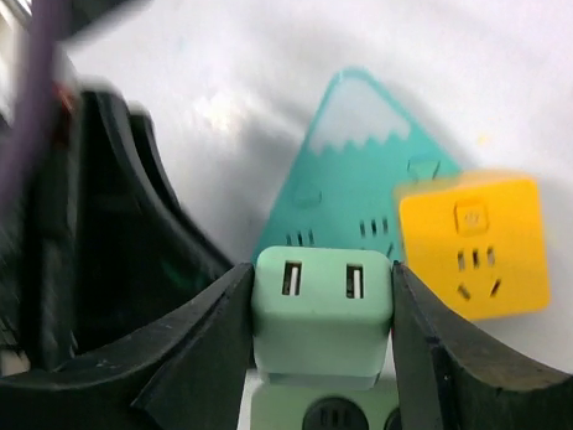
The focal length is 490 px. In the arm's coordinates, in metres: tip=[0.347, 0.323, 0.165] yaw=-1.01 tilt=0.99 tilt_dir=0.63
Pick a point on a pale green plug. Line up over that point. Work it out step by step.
Pale green plug: pixel (322, 300)
Spot straight below the gripper: (321, 277)
Gap right in the image ≈ 0.002 m
Gap up in the image ≈ -0.006 m
Image right, in the arm's axes = (cos(yaw), sin(yaw)) = (cos(-1.01), sin(-1.01)) = (0.532, -0.847)
Image up, in the arm's axes = (-sin(yaw), cos(yaw)) = (0.847, 0.532)
Move = gap right * image right + gap up * image up = 0.002 * (0.532, -0.847) + (-0.006) * (0.847, 0.532) = (-0.004, -0.005) m
Goal = tip + move = (0.347, 0.323) + (-0.004, -0.005) = (0.343, 0.318) m
Distance to move = sqrt((-0.004)^2 + (-0.005)^2) = 0.006 m
Lined up already (within 0.02 m)? 0.006 < 0.02, so yes
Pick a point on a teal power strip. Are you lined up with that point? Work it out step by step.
Teal power strip: pixel (366, 148)
Spot straight below the gripper: (321, 277)
Gap right in the image ≈ 0.008 m
Gap up in the image ≈ 0.068 m
Image right, in the arm's axes = (cos(yaw), sin(yaw)) = (cos(-1.01), sin(-1.01)) = (0.532, -0.847)
Image up, in the arm's axes = (-sin(yaw), cos(yaw)) = (0.847, 0.532)
Move = gap right * image right + gap up * image up = 0.008 * (0.532, -0.847) + 0.068 * (0.847, 0.532) = (0.062, 0.029) m
Goal = tip + move = (0.347, 0.323) + (0.062, 0.029) = (0.409, 0.352) m
Distance to move = sqrt(0.062^2 + 0.029^2) = 0.068 m
Lined up (within 0.02 m)? 0.068 >= 0.02, so no
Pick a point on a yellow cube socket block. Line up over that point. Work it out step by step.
Yellow cube socket block: pixel (470, 226)
Spot straight below the gripper: (321, 277)
Gap right in the image ≈ 0.053 m
Gap up in the image ≈ 0.021 m
Image right, in the arm's axes = (cos(yaw), sin(yaw)) = (cos(-1.01), sin(-1.01)) = (0.532, -0.847)
Image up, in the arm's axes = (-sin(yaw), cos(yaw)) = (0.847, 0.532)
Move = gap right * image right + gap up * image up = 0.053 * (0.532, -0.847) + 0.021 * (0.847, 0.532) = (0.046, -0.034) m
Goal = tip + move = (0.347, 0.323) + (0.046, -0.034) = (0.393, 0.289) m
Distance to move = sqrt(0.046^2 + (-0.034)^2) = 0.057 m
Lined up already (within 0.02 m)? 0.057 >= 0.02, so no
